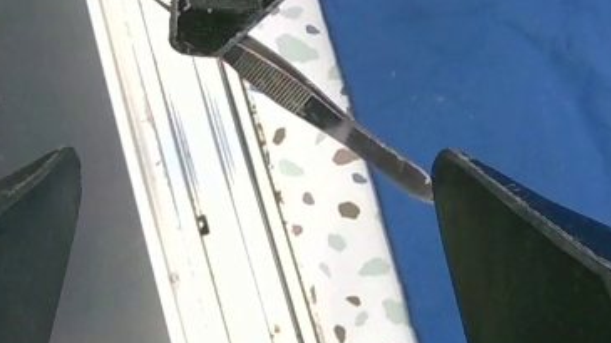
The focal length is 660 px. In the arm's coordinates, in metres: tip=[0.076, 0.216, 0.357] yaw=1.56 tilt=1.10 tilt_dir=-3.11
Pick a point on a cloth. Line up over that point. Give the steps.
Cloth: pixel (561, 12)
Where the gripper would land: (297, 205)
Gap right in the image ≈ 0.199 m
Gap up in the image ≈ 0.139 m
Image right, in the arm's axes = (cos(yaw), sin(yaw)) = (cos(1.56), sin(1.56)) = (0.011, 1.000)
Image up, in the arm's axes = (-sin(yaw), cos(yaw)) = (-1.000, 0.011)
Move = gap right × image right + gap up × image up = 0.199 × (0.011, 1.000) + 0.139 × (-1.000, 0.011) = (-0.137, 0.201) m
New position = tip + move = (0.076, 0.216) + (-0.137, 0.201) = (-0.061, 0.417) m
Length of the move = √((-0.137)² + 0.201²) = 0.243 m
Lined up already (within 0.02 m)? 0.243 ≥ 0.02, so no
